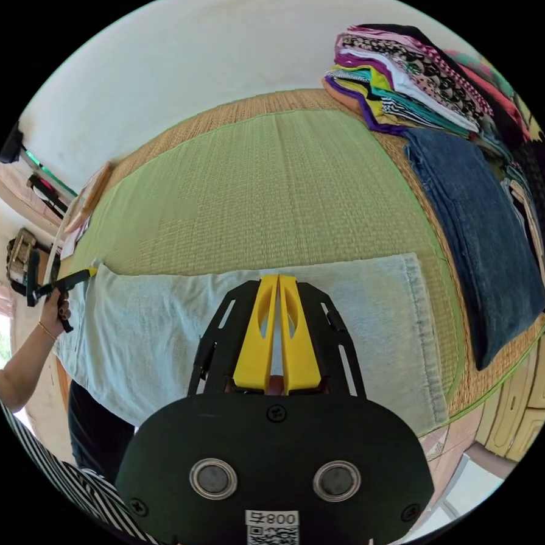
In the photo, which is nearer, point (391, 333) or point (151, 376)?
point (391, 333)

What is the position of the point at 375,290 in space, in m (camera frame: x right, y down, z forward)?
(0.132, 0.022, 0.194)

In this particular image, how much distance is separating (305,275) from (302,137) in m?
0.354

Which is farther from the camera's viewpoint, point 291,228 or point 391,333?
point 291,228

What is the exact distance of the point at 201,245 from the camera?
0.283 m

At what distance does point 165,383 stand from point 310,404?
0.281 meters

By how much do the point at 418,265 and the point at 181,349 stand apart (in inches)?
14.51

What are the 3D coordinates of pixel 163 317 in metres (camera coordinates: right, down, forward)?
(-0.182, 0.073, 0.243)

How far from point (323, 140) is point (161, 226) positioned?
415 millimetres

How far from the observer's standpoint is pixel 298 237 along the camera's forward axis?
0.823ft

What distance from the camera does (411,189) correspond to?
242 millimetres

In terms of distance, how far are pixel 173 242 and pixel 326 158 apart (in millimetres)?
352

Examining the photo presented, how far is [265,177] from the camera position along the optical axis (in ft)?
1.007

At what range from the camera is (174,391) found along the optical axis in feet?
0.655

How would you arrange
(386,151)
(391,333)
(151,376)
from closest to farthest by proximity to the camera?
(391,333) → (151,376) → (386,151)

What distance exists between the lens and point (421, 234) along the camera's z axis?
211 mm

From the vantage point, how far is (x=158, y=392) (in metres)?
0.202

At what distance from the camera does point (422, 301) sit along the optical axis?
17.0cm

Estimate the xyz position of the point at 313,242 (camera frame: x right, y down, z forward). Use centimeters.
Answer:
(6.1, -4.4, 24.3)

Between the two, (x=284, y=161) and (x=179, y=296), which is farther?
(x=284, y=161)

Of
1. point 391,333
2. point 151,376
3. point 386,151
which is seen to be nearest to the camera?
point 391,333

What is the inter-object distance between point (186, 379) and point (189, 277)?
15.9 cm

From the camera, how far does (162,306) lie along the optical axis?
0.249 metres
